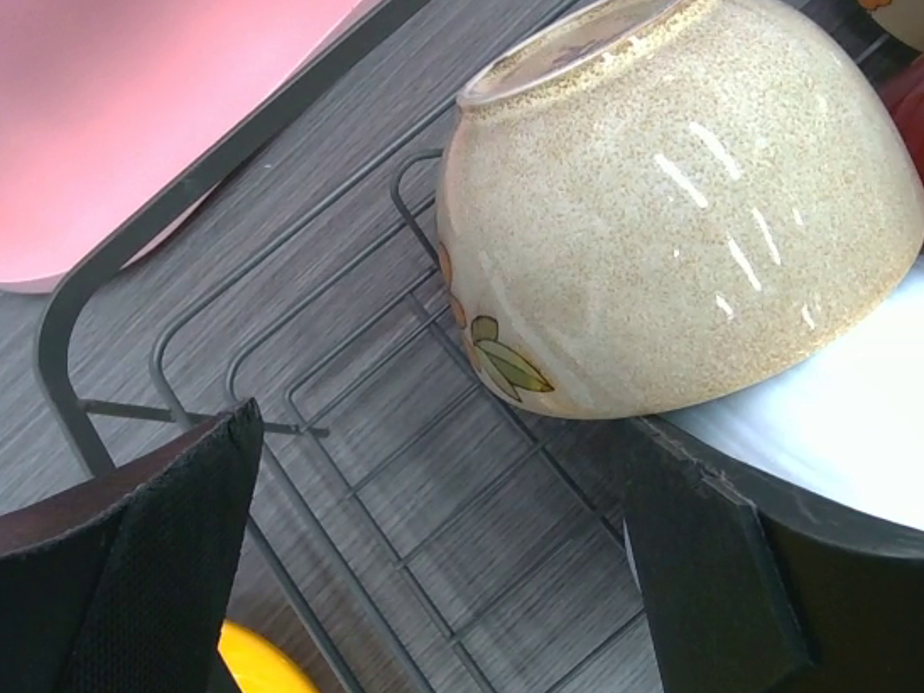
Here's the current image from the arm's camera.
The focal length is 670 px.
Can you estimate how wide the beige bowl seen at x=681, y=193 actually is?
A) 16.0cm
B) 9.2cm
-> B) 9.2cm
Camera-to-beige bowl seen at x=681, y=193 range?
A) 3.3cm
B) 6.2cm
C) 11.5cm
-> C) 11.5cm
